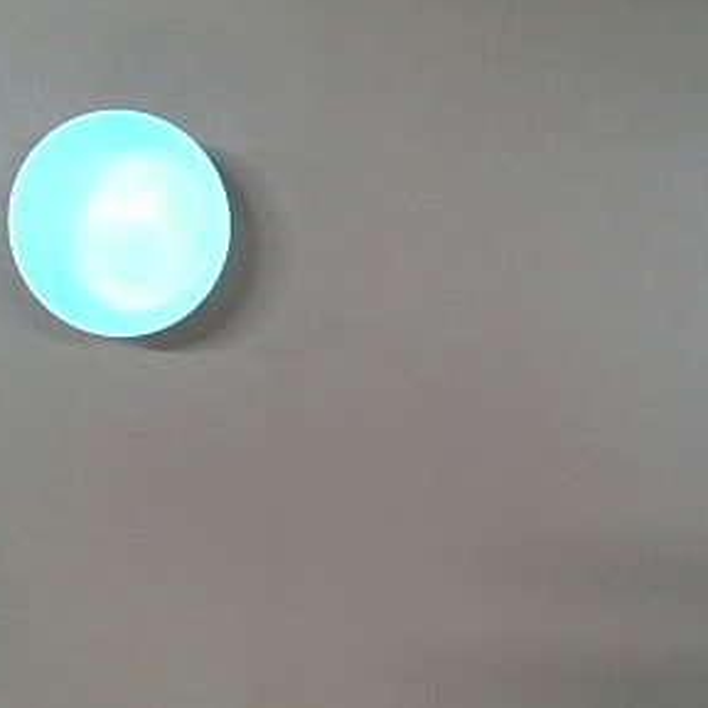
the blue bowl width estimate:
12.1 centimetres
